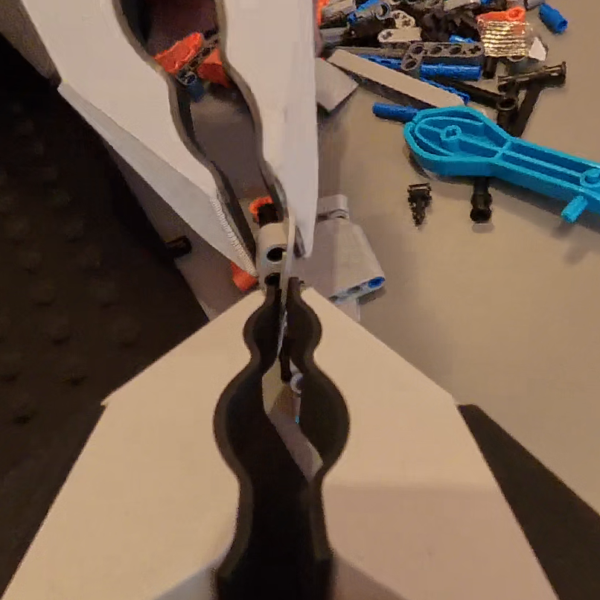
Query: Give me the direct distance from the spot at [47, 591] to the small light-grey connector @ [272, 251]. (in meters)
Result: 0.101 metres
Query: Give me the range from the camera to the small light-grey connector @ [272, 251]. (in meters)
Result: 0.151 metres.
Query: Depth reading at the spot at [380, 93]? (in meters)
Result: The depth is 0.263 metres.
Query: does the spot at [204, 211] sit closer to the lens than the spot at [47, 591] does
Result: No
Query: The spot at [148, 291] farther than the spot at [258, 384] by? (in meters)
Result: The spot at [148, 291] is farther by 0.125 metres.
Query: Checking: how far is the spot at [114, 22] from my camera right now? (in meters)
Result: 0.142 metres or so.
